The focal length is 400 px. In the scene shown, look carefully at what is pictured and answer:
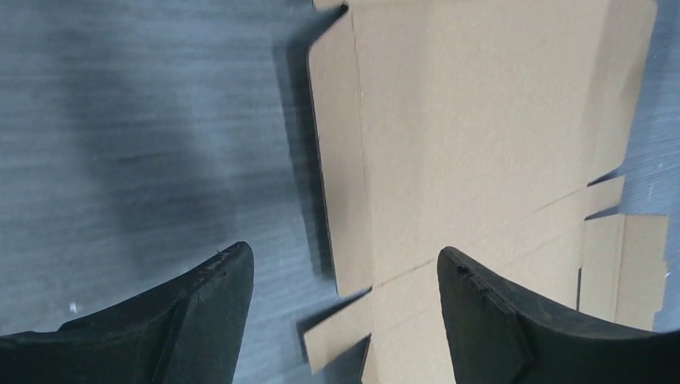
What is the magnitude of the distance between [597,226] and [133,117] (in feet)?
1.089

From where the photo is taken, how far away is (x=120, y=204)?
0.445ft

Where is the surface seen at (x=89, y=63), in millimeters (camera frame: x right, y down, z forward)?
(-75, -38, 121)

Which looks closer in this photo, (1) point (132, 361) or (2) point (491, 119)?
(1) point (132, 361)

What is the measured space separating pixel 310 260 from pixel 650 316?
313 millimetres

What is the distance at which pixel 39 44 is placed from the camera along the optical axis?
114mm

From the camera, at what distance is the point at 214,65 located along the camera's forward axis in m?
0.139

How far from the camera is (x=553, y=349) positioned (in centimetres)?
6.2

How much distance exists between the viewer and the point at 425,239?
21.6 centimetres

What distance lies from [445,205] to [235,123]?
122 mm

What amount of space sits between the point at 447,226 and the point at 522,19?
0.380ft

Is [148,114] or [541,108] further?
[541,108]

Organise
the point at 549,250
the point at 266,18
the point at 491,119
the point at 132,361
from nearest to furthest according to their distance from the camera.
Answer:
the point at 132,361
the point at 266,18
the point at 491,119
the point at 549,250

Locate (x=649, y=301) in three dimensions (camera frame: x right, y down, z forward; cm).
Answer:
(25.3, 8.9, 31.5)

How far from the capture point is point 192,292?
9.3cm

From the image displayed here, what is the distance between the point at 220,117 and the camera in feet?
0.474

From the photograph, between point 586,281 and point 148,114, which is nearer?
point 148,114

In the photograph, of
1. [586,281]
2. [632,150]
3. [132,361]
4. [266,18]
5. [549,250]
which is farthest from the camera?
[586,281]

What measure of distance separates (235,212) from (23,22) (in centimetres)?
8.4

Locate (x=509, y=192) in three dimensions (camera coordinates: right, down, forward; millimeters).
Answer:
(104, 0, 243)

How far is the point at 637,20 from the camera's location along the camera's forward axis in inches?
10.41

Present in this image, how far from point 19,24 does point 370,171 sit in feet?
0.425

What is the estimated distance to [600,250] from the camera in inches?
12.60
